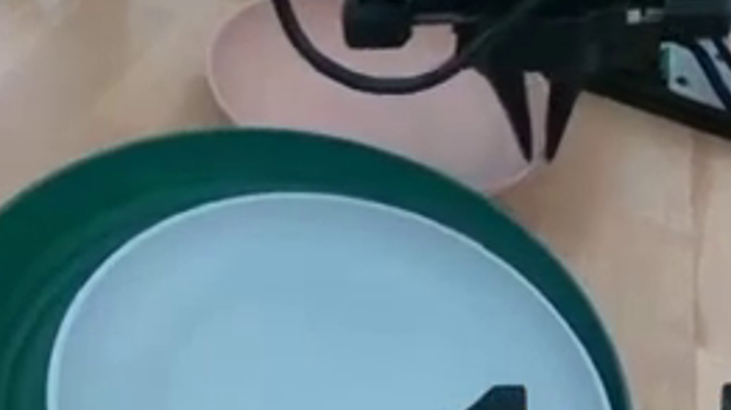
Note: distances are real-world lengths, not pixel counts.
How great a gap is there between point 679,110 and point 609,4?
22.2cm

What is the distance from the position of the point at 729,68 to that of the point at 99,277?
440 millimetres

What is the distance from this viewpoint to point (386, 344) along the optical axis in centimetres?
34.8

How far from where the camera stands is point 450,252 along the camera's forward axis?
1.202 feet

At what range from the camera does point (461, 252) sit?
36.6 cm

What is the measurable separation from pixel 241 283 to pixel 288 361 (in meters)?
0.036

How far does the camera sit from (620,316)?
43.3cm

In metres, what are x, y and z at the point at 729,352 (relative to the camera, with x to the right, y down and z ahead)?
(0.182, 0.074, 0.425)

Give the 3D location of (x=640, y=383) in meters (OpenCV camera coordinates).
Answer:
(0.128, 0.083, 0.401)

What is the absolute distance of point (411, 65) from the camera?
0.546 meters

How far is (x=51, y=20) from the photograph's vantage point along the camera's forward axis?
0.530 metres

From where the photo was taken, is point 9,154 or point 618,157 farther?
point 618,157

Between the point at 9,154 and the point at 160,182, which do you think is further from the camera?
the point at 9,154

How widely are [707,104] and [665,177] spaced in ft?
0.246

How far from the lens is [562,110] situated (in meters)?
0.444

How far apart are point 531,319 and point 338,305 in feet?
0.246

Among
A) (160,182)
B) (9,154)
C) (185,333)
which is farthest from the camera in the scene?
(9,154)

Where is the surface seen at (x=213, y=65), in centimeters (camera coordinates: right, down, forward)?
(-7.8, -7.4, 51.2)

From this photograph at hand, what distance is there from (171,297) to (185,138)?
8.8 cm

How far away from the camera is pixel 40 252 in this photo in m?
0.359

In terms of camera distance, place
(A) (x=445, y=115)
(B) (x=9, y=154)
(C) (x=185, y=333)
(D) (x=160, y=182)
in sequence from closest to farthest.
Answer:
(C) (x=185, y=333) < (D) (x=160, y=182) < (B) (x=9, y=154) < (A) (x=445, y=115)

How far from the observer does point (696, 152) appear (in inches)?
22.04
